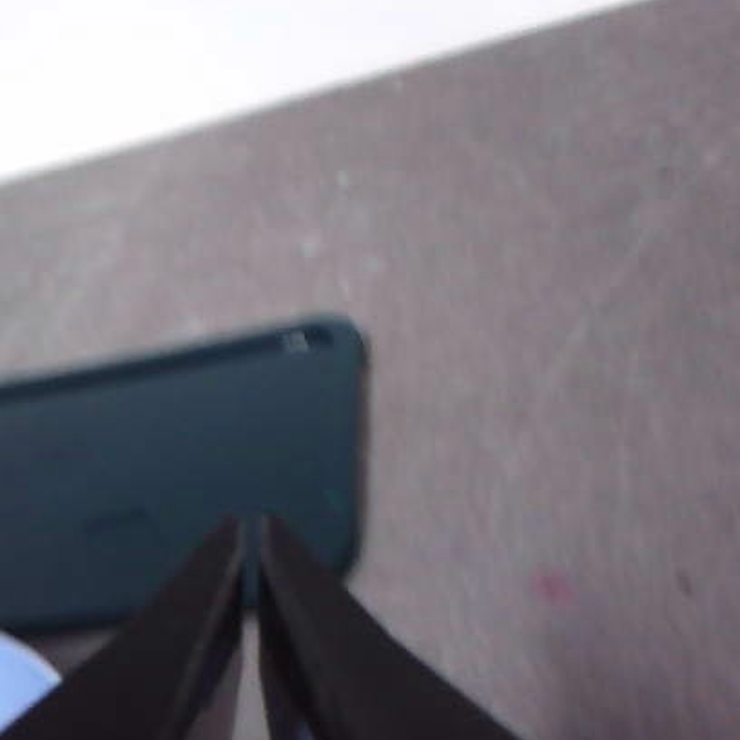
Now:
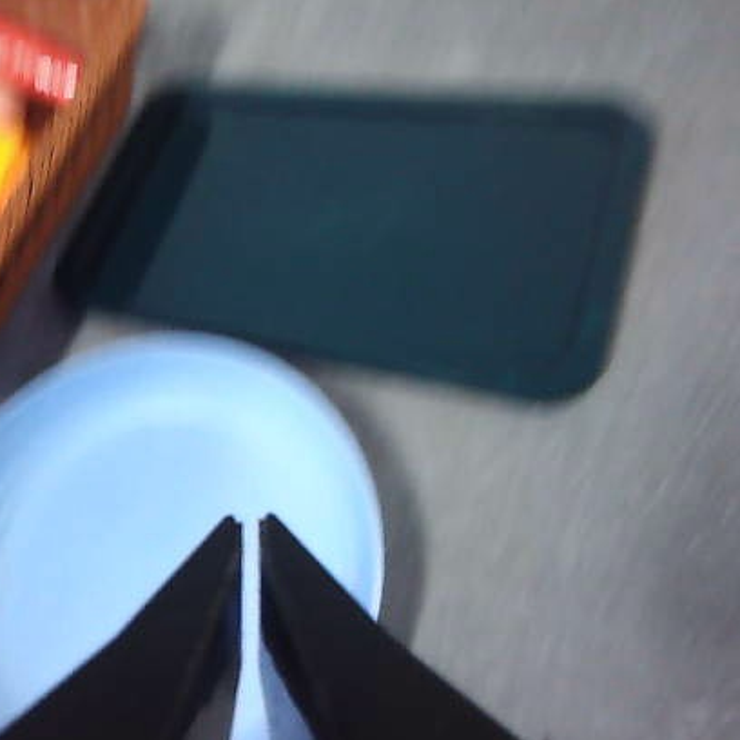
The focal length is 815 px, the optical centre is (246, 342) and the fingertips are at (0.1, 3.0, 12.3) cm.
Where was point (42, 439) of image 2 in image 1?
out of view
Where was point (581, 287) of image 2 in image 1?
[325, 471]
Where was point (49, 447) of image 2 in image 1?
out of view
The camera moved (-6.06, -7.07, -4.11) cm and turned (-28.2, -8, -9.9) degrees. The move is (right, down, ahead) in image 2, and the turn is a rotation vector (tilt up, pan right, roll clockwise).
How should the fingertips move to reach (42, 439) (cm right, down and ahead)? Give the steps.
Same point in image 1: out of view, so can't triangulate
Depth by eye: about 37.3 cm
Right of the camera = (x - centre x) * depth / focal length = (42 - 246) * 37.3 / 815 = -9.3 cm
Down from the camera = (y - centre y) * depth / focal length = (439 - 342) * 37.3 / 815 = 4.4 cm
Offset = (right, down, depth) - fingertips = (-9.3, 4.4, 37.3) - (0.1, 3.0, 12.3) = (-9.4, 1.4, 25.0) cm
Between the fingers? no
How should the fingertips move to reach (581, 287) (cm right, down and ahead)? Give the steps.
Same point in image 1: (325, 471)
Lens distortion: small
Corrected for the turn = (325, 471) rotated by (28.2, 8, 9.9) degrees = (461, 81)
Parallax in y = 81 - 287 = -206 px
Pixels from centre = 81 - 342 = -261 px
Depth = (focal length * move down - pixels from centre * move ahead) / parallax = (815 * (-7.07) - (-261) * (-4.11)) / (-206) = (-5762.05 - 1072.71) / (-206) = -6834.76 / (-206) = 33.2 cm
Right of the camera: about 13.5 cm
Down from the camera: about -2.2 cm
Offset = (right, down, depth) - fingertips = (13.5, -2.2, 33.2) - (0.1, 3.0, 12.3) = (13.4, -5.2, 20.9) cm
Between the fingers? no
